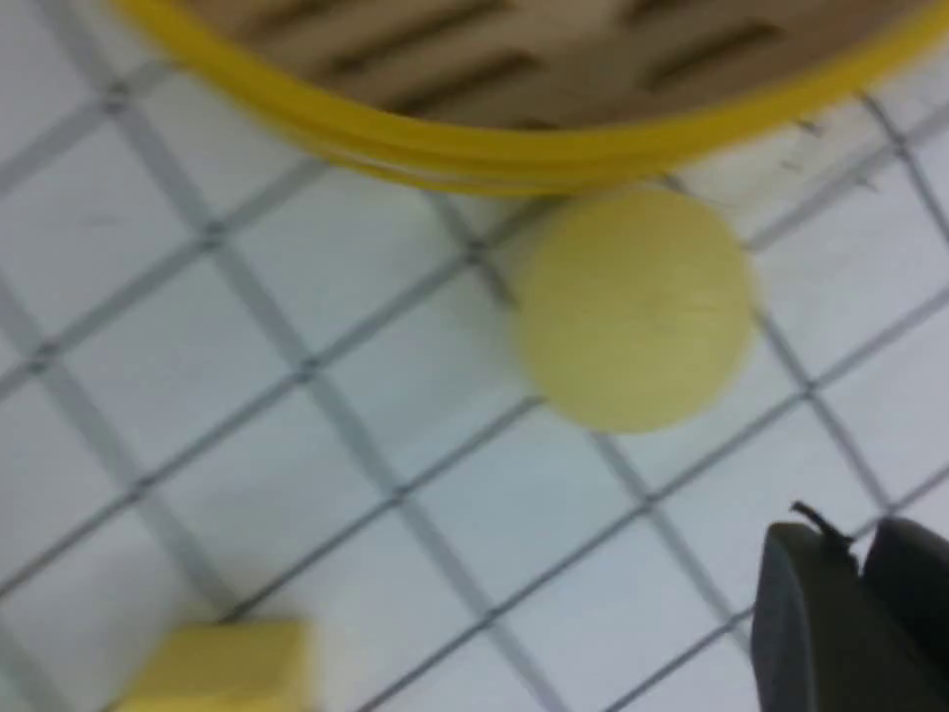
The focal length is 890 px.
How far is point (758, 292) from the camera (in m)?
0.225
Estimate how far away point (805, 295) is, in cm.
22.6
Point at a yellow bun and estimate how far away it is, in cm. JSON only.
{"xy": [634, 290], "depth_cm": 20.3}
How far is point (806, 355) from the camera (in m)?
0.227
